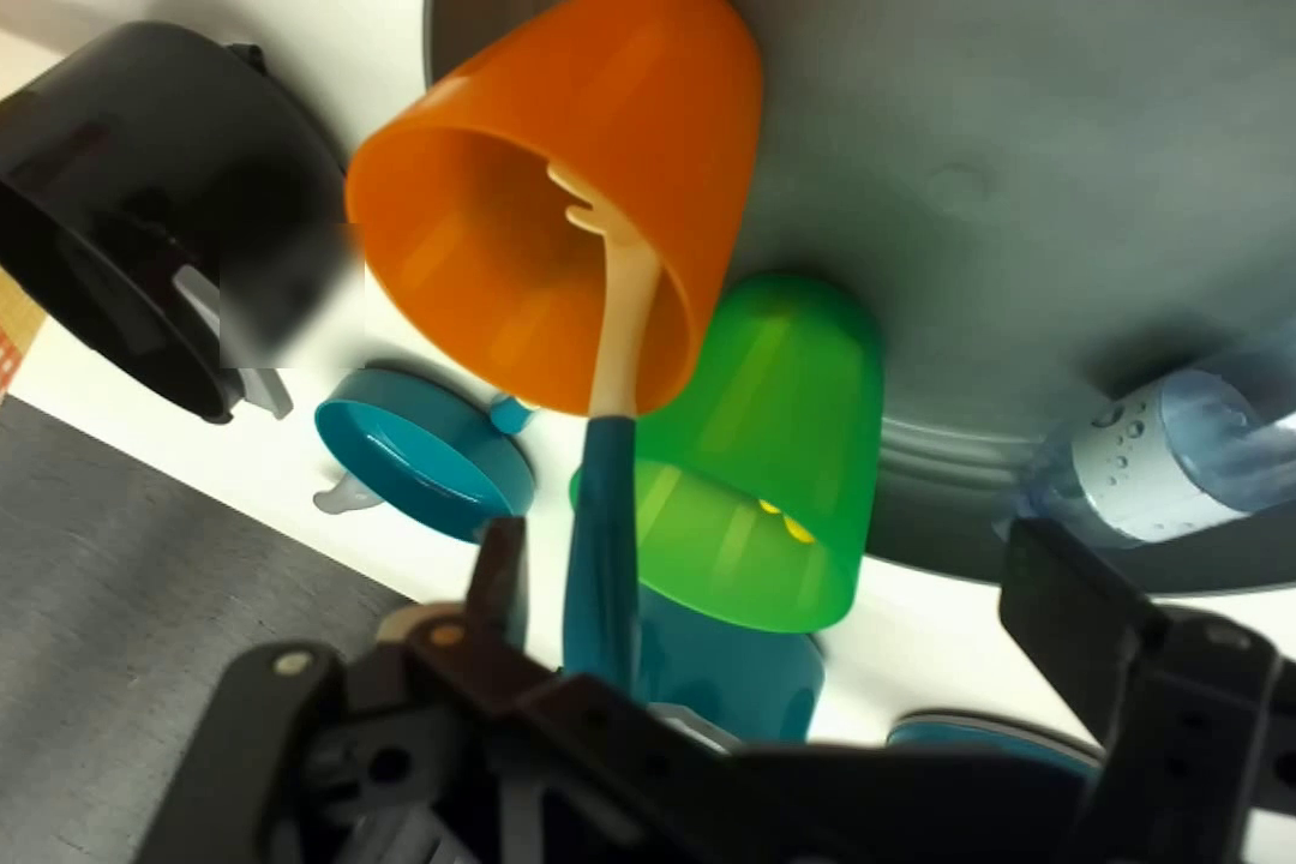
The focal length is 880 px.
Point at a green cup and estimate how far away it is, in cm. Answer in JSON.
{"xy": [756, 451], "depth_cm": 20.4}
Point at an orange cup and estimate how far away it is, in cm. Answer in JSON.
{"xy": [612, 91], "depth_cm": 16.4}
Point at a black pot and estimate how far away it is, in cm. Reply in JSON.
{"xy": [142, 172], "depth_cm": 24.8}
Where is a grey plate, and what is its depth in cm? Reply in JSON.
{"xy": [1054, 172], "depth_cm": 19.4}
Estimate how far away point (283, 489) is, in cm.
62.8
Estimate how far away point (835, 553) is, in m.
0.207
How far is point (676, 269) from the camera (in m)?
0.161
